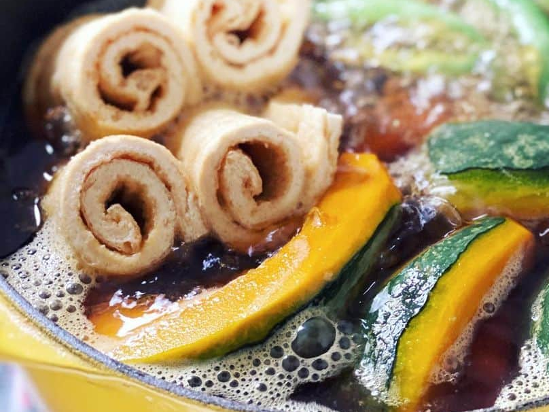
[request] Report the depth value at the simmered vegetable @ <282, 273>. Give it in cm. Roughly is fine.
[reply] 41 cm.
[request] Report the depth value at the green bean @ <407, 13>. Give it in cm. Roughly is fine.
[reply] 52 cm.
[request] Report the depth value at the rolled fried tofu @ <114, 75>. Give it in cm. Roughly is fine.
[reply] 44 cm.
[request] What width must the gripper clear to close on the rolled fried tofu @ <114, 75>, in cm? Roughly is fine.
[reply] 4 cm.
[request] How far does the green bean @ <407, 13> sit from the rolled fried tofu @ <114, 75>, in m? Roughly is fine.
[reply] 0.13 m.
